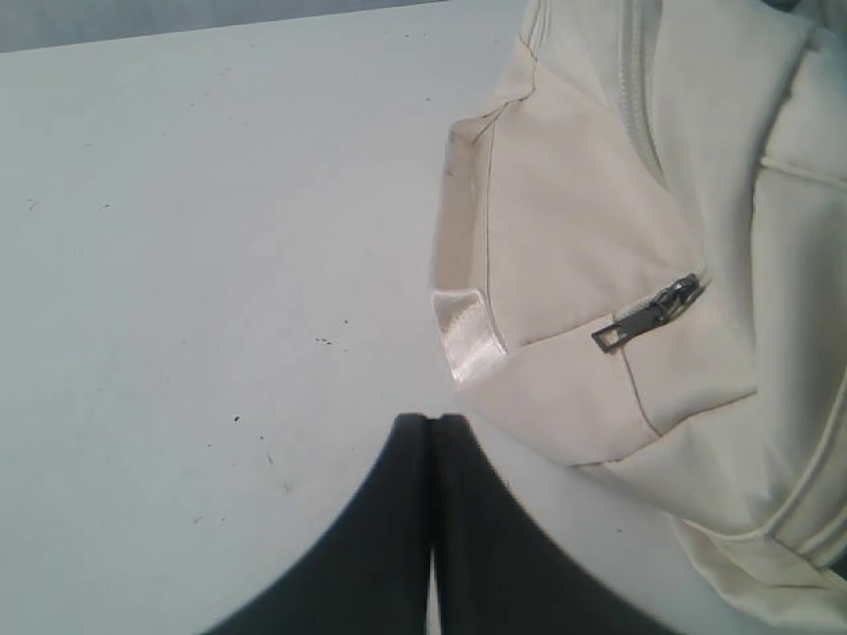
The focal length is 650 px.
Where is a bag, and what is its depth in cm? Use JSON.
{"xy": [639, 261], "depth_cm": 24.7}
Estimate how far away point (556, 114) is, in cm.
34.6
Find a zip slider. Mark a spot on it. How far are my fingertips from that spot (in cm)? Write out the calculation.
Where the fingertips would meet: pixel (430, 461), depth ≈ 12.0 cm
Zip slider: pixel (668, 304), depth ≈ 22.7 cm
Ahead = object depth - fingertip depth = 22.7 - 12.0 = 10.7 cm
Right of the fingertips ≈ 8.4 cm
Down from the fingertips ≈ -2.6 cm
Total distance = √(ahead² + right² + down²) = √(10.7² + 8.4² + (-2.6)²) = 13.8 cm
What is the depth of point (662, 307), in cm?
22.7
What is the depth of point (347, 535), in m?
0.08
